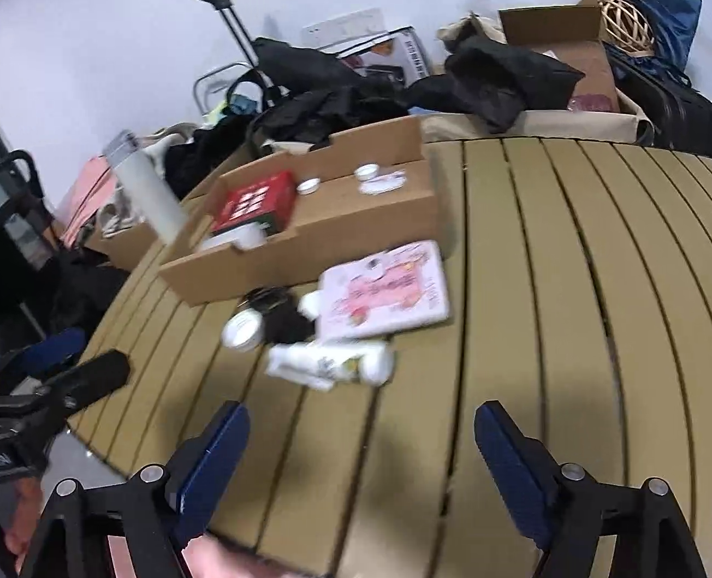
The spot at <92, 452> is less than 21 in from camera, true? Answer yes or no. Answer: yes
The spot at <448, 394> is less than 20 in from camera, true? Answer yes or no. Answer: yes
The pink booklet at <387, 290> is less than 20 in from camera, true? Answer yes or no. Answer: yes
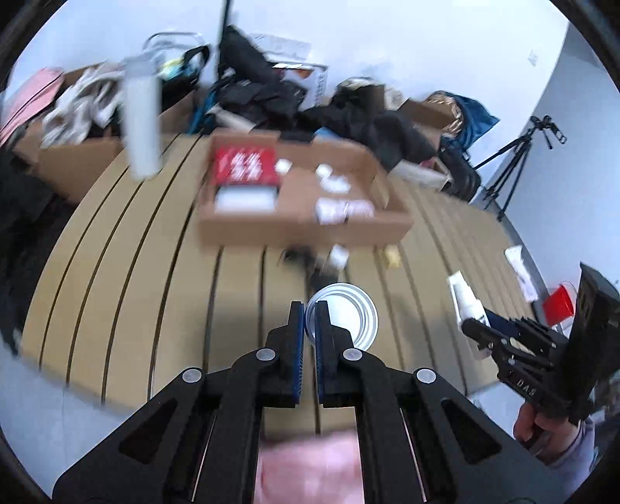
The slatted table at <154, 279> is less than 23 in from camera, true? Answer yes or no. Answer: yes
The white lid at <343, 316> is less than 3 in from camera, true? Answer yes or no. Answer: no
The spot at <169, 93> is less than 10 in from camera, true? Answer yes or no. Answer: no
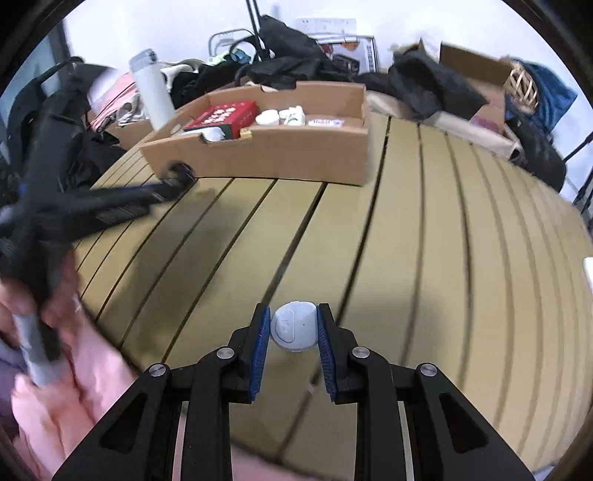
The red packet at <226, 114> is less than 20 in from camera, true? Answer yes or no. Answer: yes
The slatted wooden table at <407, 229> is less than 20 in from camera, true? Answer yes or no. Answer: yes
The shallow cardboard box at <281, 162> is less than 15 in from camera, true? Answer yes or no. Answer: yes
